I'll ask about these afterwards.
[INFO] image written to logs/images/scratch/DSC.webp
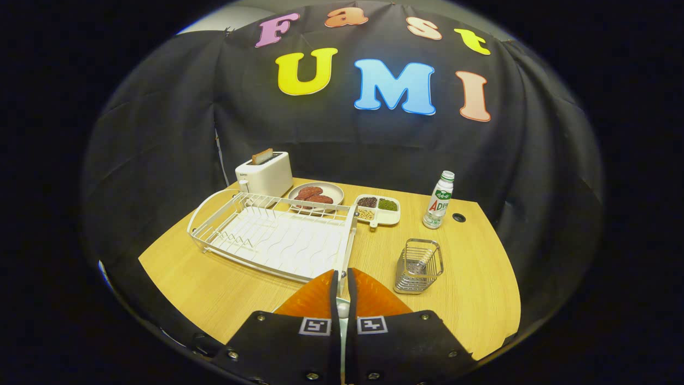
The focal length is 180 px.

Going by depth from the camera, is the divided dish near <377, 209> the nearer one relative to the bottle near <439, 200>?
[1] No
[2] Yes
1
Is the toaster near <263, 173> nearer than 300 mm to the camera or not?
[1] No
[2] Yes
1
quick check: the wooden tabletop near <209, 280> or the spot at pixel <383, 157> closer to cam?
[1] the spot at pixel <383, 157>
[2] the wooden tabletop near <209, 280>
2
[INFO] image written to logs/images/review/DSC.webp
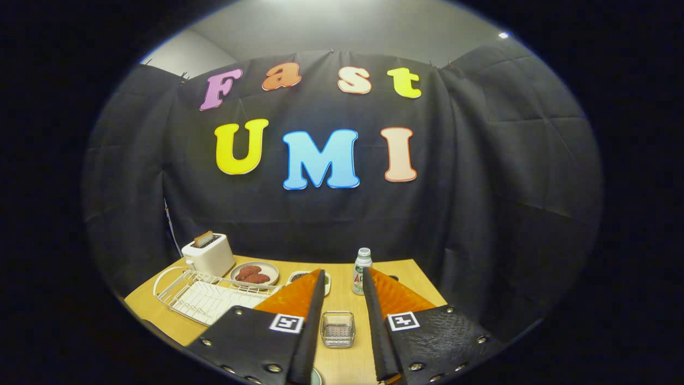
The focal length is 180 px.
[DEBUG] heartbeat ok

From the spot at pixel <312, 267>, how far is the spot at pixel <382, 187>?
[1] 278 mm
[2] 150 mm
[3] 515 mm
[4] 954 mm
3
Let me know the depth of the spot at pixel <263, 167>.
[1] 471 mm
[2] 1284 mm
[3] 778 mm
3
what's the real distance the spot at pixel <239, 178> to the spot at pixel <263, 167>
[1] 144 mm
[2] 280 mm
1
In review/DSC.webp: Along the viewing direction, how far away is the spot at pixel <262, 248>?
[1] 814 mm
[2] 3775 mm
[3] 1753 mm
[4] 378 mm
1
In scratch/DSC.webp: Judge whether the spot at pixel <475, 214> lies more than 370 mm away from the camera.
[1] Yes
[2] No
1
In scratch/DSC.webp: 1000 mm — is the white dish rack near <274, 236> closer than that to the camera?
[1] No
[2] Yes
2
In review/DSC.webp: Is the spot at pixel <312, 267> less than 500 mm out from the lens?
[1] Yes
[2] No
2
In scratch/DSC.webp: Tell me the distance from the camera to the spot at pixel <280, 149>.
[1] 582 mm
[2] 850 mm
2
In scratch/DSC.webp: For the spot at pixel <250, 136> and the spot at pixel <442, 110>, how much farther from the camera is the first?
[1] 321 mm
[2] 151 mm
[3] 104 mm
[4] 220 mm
4
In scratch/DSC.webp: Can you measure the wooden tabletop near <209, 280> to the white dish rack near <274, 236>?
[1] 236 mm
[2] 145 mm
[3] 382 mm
1
